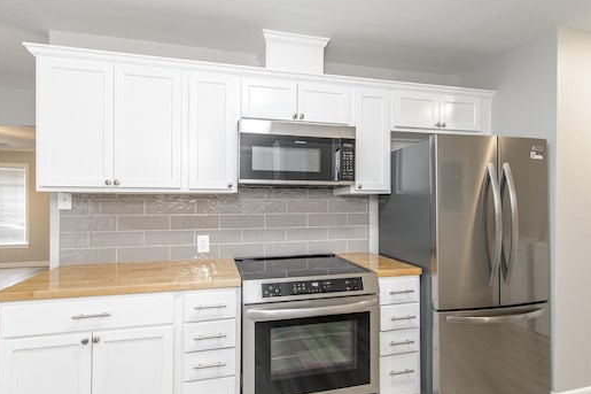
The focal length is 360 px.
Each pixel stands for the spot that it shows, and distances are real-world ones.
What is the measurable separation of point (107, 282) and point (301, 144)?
4.58ft

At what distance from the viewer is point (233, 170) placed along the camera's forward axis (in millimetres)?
2406

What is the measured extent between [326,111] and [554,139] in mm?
1564

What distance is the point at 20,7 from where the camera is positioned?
2269 millimetres

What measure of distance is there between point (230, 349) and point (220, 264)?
0.65m

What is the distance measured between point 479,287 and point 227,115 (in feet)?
6.43

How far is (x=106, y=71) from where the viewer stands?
7.31 ft

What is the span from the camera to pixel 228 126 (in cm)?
239

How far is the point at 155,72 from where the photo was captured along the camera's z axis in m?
2.29

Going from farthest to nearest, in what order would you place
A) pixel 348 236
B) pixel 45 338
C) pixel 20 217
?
pixel 20 217
pixel 348 236
pixel 45 338

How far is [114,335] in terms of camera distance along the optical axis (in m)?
1.85

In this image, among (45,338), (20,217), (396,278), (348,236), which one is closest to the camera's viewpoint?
(45,338)

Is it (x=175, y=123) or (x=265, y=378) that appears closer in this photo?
(x=265, y=378)

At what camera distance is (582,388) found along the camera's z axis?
7.71 ft

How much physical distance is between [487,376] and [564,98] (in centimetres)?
192

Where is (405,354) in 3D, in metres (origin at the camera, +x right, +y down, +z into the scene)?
(0.72, 1.03, 2.27)

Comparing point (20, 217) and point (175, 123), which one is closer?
point (175, 123)

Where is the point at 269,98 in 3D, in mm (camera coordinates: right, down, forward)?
(-177, -668, 2455)

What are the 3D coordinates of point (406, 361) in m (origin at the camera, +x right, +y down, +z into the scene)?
(0.73, 1.08, 2.27)

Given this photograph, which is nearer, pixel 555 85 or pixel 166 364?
pixel 166 364

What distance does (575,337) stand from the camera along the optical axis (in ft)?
7.74

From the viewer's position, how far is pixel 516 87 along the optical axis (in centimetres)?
270

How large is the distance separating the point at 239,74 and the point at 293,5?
1.78ft
